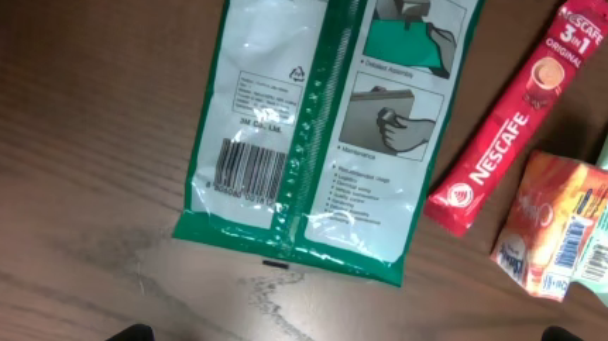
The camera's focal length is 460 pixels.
Sweeping your gaze from the left side of the picture, which of the barcode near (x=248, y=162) or the green packet near (x=353, y=10) would you notice earlier? the barcode
If we want the barcode and the orange packet near (x=566, y=189) less likely to touch, which way should the barcode be nudged sideways in the picture, left or right? left
Which way, right or left in the camera view, would the orange packet near (x=566, y=189) need to slide to close the horizontal gap with the green packet near (x=353, y=10)? left
If the robot must leave behind whichever item appears nearer the bottom of the photo, which of the orange packet near (x=566, y=189) or the green packet near (x=353, y=10) does it take? the green packet
If the items were numbered upward starting from the bottom of the picture, which of the green packet near (x=353, y=10) or the barcode gets the smaller number? the barcode
